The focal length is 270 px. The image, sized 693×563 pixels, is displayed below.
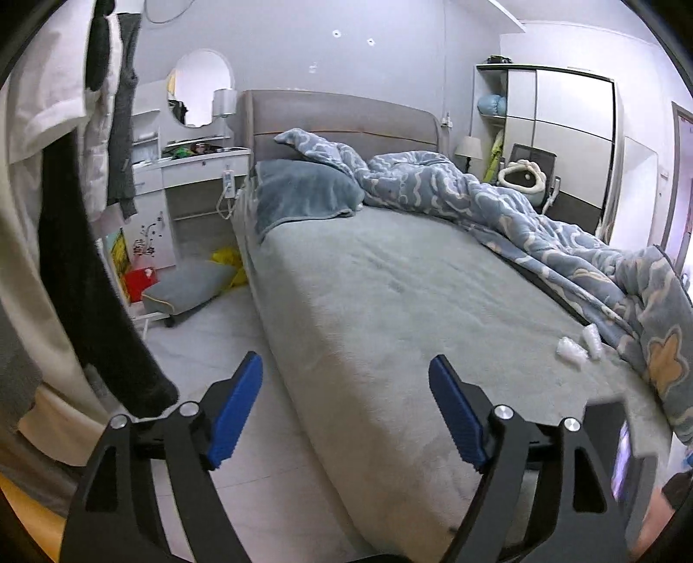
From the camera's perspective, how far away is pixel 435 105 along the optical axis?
1.857 m

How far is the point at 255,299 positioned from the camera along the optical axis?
96.4 centimetres

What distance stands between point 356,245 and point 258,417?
0.560m

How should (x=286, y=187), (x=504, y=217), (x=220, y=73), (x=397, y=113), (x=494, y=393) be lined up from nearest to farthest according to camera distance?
(x=494, y=393) → (x=504, y=217) → (x=286, y=187) → (x=220, y=73) → (x=397, y=113)

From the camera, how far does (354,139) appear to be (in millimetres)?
1545

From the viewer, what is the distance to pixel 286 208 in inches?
34.29

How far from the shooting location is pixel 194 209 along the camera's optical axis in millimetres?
1403

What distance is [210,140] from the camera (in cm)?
127.5

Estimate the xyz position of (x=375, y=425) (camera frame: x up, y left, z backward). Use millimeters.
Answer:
(-169, -38, -294)

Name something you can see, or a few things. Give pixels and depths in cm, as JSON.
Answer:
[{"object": "grey bed", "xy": [390, 303], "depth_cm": 45.5}, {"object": "grey cushion", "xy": [191, 286], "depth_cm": 108.6}, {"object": "white dresser", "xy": [191, 182], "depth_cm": 114.4}, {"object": "blue patterned quilt", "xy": [520, 217], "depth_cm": 63.8}]

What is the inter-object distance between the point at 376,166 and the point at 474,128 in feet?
5.148

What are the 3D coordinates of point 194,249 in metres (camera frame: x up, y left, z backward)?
(0.241, 0.959, -1.510)

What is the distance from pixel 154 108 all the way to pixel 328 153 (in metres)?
1.141

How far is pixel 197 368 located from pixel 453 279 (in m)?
0.857

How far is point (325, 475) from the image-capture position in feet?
1.776

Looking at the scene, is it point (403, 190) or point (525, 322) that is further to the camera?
point (403, 190)

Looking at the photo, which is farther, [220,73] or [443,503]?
[220,73]

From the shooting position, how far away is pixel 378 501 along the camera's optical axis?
0.857ft
